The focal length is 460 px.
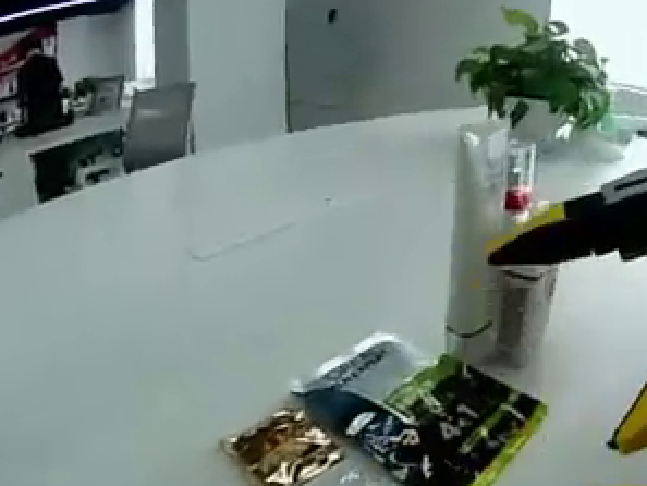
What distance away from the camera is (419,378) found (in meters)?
0.323

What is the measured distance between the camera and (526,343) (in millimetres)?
317

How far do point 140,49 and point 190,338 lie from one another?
5.197 meters

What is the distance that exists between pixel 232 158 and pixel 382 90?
2344 mm

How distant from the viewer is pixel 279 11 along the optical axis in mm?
2851

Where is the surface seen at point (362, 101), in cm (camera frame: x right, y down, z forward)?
(25.9, -104.8, 329.4)

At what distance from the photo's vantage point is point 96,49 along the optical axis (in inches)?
174.69

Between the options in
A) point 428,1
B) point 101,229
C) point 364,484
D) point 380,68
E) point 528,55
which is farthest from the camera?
point 380,68

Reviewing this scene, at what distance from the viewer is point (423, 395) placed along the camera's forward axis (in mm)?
306

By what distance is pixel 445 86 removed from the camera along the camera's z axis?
274.8cm

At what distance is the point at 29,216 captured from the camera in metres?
0.837

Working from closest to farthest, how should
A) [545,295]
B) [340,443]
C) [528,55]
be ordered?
[340,443] < [545,295] < [528,55]

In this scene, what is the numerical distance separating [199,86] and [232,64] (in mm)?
259

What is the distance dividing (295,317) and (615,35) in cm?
246.9

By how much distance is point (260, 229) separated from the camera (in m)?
0.628

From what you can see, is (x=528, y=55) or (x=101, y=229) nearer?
(x=101, y=229)

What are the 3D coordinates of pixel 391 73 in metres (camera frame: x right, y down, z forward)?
(0.425, -1.184, 3.023)

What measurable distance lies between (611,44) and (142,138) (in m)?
2.477

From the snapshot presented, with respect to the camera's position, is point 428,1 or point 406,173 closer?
point 406,173

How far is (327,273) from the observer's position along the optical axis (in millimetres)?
495

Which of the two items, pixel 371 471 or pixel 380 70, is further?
pixel 380 70

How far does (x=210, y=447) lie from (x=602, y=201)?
0.923 feet

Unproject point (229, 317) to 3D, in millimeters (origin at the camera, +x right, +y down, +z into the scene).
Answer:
(-91, 69, 433)
